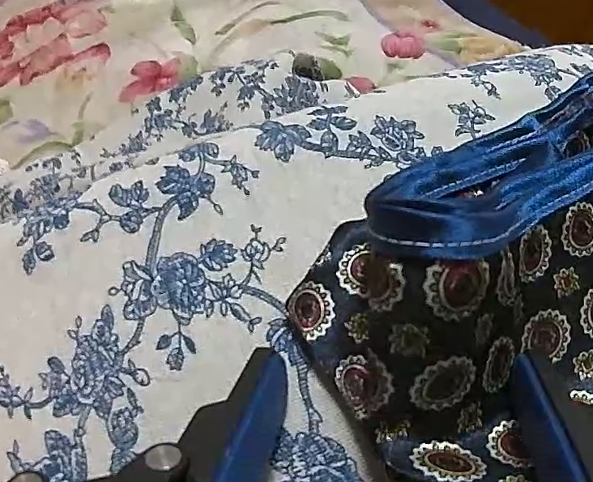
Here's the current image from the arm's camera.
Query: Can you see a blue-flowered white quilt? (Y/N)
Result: Y
